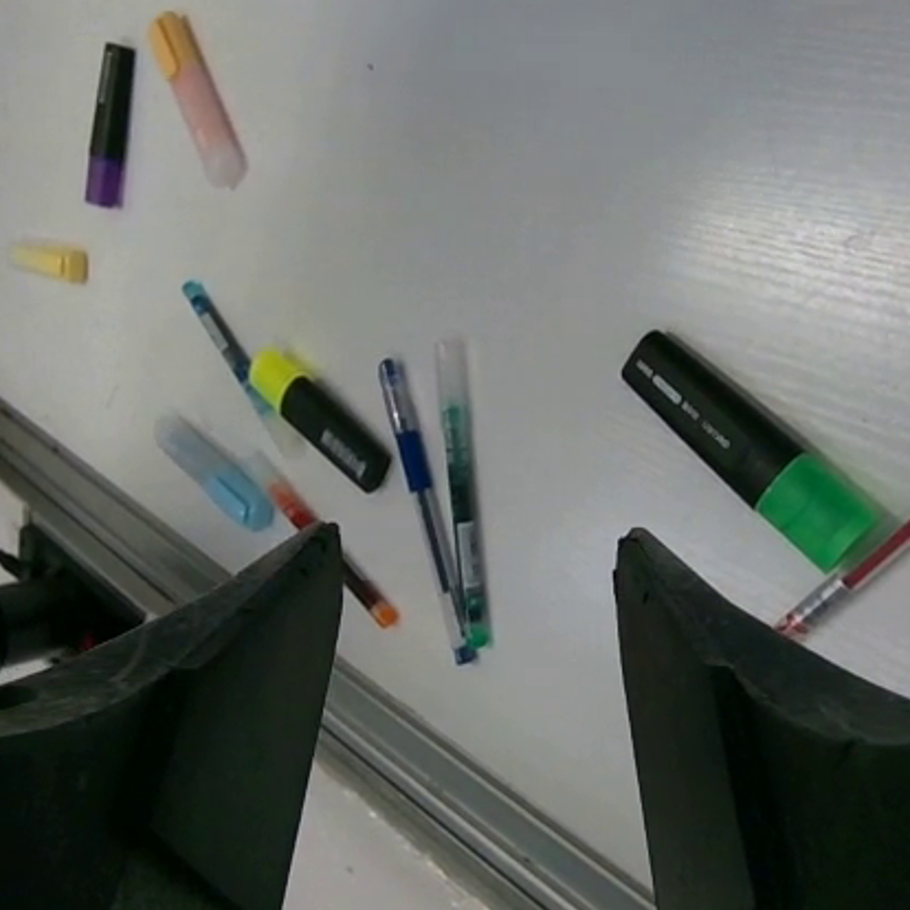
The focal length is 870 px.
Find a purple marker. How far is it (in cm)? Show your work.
Location: (108, 124)
Edge pixels: (102, 207), (118, 45)
Size in pixels = sqrt((118 - 102)^2 + (207 - 45)^2) = 163 px
Physical size ≈ 10.4 cm
Depth = focal length * physical size / size in pixels = 870 * 10.4 / 163 = 55.5 cm
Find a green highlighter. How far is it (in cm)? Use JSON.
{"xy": [750, 453], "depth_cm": 29.4}
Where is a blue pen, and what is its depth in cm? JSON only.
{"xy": [416, 491], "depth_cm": 41.2}
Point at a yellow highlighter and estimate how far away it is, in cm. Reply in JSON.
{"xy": [315, 414], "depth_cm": 44.6}
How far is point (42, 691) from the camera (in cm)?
7.8
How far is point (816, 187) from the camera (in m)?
0.285
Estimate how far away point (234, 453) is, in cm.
52.2
